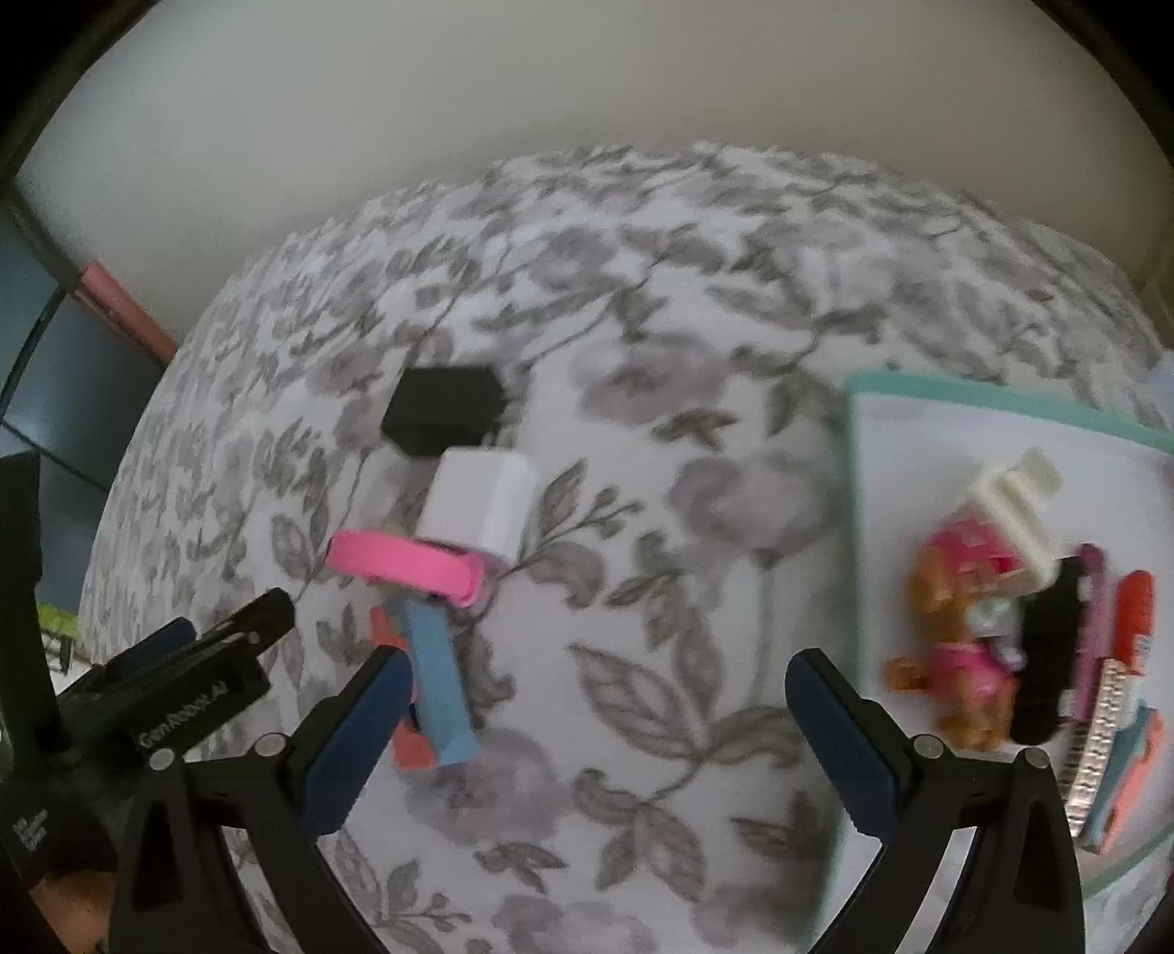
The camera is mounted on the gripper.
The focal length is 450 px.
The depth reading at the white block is 170 mm.
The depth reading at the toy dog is 108 mm.
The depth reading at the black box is 194 mm.
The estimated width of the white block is 44 mm.
